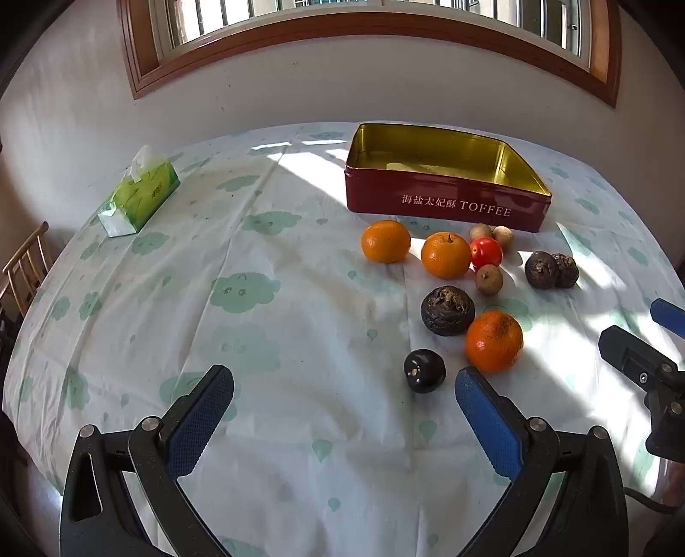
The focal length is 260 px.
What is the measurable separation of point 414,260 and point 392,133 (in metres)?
0.238

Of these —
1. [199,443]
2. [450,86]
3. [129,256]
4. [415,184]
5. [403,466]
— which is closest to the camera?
[199,443]

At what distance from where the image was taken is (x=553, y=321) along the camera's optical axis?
0.567 ft

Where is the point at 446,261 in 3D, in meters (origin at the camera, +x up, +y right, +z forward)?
(0.021, 0.079, 0.191)

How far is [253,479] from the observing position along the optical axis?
0.397ft

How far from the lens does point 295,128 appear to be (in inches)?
18.98

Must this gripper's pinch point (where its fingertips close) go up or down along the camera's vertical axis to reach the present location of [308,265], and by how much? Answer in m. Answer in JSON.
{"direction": "up", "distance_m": 0.056}

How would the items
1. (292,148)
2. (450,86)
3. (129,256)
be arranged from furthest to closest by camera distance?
(450,86) > (292,148) > (129,256)

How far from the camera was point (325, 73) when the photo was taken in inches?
19.41

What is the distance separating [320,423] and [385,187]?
215mm

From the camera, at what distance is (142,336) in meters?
0.187

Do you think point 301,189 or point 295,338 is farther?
point 301,189

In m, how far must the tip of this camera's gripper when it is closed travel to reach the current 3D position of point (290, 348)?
0.061

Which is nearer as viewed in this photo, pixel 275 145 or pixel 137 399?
pixel 137 399

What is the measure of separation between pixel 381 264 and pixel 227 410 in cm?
16.6

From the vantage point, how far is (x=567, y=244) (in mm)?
231

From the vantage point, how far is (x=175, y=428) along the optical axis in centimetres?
6.0

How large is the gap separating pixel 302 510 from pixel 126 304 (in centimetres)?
26.1

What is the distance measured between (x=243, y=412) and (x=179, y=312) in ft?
0.379

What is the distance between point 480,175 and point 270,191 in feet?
0.993

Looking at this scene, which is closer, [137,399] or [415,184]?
[137,399]

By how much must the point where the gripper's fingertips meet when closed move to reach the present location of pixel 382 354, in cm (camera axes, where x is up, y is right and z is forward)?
(-0.8, 2.6, 4.0)

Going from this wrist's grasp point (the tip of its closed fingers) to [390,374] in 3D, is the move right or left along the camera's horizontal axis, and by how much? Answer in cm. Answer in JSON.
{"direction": "right", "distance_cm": 3.0}

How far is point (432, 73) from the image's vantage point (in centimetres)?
46.1

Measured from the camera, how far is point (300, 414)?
148 mm

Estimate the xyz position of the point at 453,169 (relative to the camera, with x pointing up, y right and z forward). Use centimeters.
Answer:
(17.7, 16.1, 33.5)

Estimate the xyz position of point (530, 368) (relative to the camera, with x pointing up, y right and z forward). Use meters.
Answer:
(-0.058, 0.138, 0.152)
